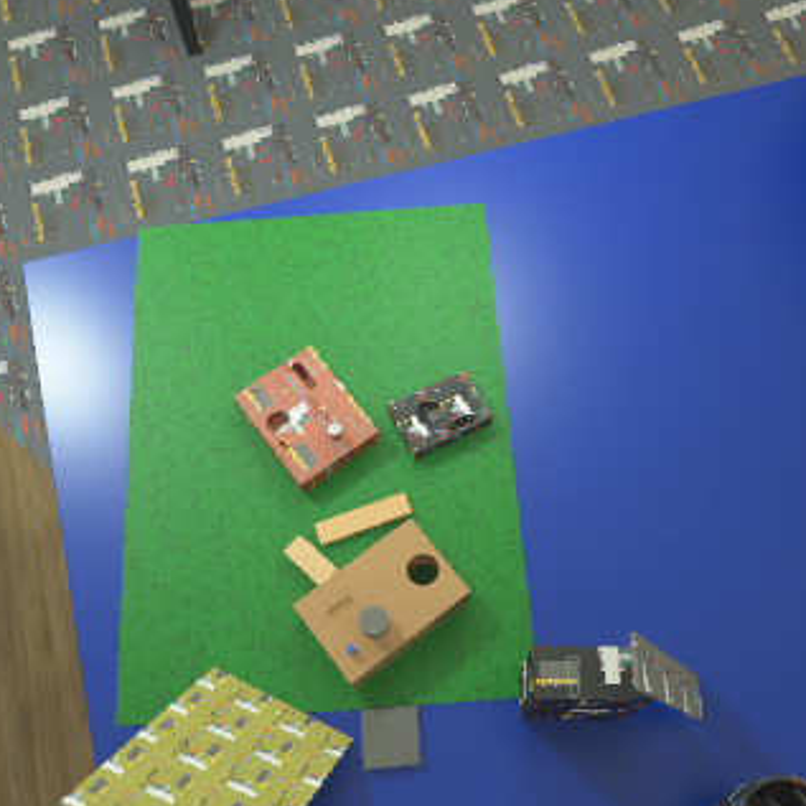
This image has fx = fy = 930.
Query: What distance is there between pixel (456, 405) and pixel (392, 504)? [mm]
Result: 139
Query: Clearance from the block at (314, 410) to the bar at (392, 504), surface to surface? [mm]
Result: 42
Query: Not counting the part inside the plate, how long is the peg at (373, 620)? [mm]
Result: 18
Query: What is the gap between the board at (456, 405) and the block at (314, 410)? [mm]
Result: 23
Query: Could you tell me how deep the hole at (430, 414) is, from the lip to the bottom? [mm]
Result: 12
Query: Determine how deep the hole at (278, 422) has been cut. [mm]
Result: 15
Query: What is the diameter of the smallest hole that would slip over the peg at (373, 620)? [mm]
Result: 31
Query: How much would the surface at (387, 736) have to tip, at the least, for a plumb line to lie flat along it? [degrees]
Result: 90
